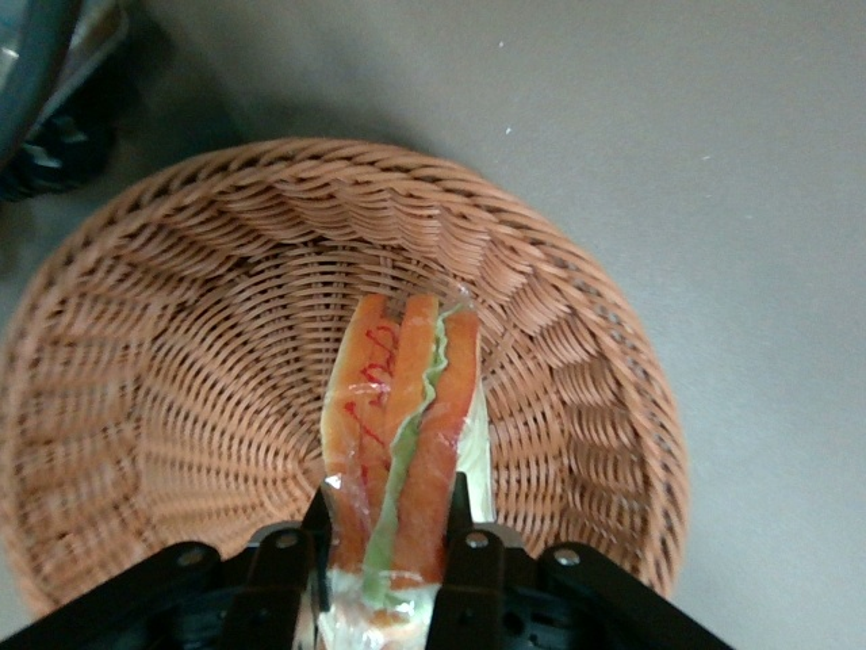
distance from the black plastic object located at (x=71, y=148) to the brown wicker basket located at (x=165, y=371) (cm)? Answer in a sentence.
They're about 10.6 cm apart.

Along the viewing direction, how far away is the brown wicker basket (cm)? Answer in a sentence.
It's 25.5 cm away.

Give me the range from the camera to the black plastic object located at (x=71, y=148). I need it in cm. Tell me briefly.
Depth: 22.4 cm.

